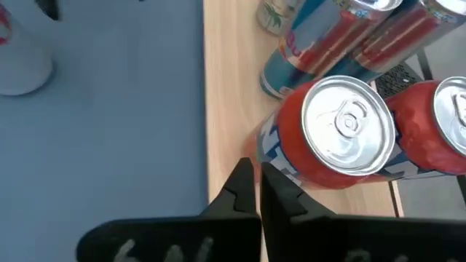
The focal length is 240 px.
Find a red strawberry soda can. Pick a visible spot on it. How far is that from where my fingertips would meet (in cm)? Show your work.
Where the fingertips would meet: at (258, 172), depth ≈ 10.9 cm
Red strawberry soda can: at (324, 138), depth ≈ 12.0 cm
Forward = object depth - fingertip depth = 12.0 - 10.9 = 1.1 cm
Right of the fingertips ≈ 3.5 cm
Down from the fingertips ≈ -1.5 cm
Straight-line distance = sqrt(forward^2 + right^2 + down^2) = sqrt(1.1^2 + 3.5^2 + (-1.5)^2) = 4.0 cm
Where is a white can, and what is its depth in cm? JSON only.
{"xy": [26, 68], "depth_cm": 22.4}
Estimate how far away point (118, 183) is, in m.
0.245
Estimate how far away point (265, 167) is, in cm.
9.6
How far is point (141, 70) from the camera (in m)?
0.281
